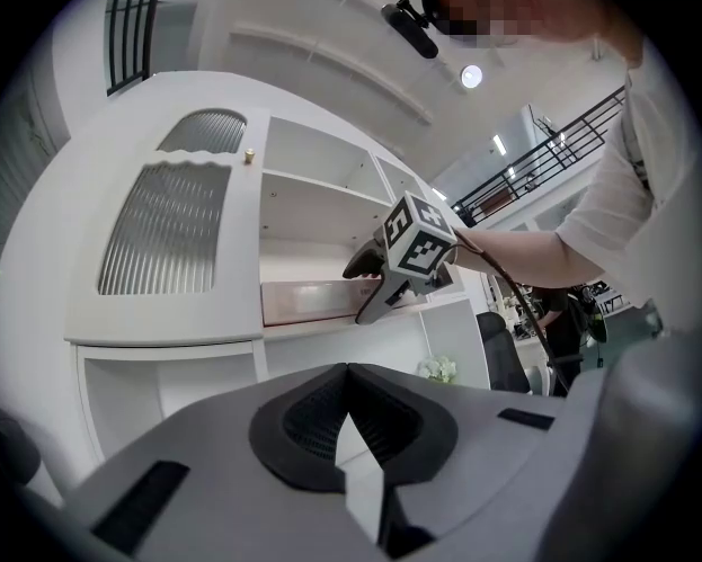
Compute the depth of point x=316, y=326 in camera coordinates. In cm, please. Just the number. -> 23.9
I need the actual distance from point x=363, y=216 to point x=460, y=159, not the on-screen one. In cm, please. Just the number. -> 511.8
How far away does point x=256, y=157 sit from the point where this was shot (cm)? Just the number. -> 26.8
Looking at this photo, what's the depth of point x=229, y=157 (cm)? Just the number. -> 23.3
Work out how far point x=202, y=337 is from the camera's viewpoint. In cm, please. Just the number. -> 14.9
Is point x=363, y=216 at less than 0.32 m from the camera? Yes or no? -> no
